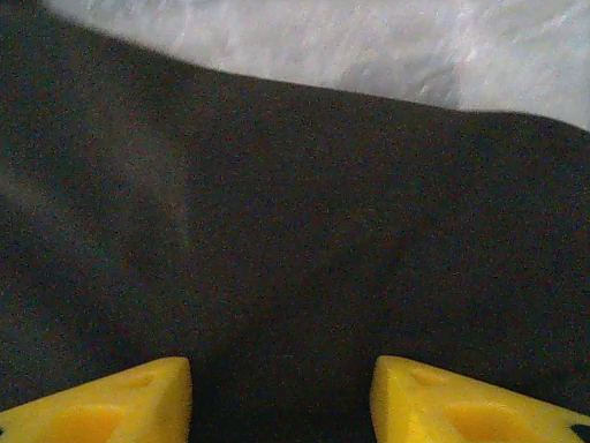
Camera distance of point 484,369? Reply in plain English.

Approximately 9.0 cm.

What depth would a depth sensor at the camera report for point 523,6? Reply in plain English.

Point 523,6 sits about 7.7 cm away.

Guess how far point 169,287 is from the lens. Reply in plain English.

Approximately 9.6 cm.

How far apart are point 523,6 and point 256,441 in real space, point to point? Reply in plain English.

They're about 9.9 cm apart.

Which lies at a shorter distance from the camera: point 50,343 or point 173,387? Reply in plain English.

Point 173,387.

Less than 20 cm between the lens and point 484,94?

Yep

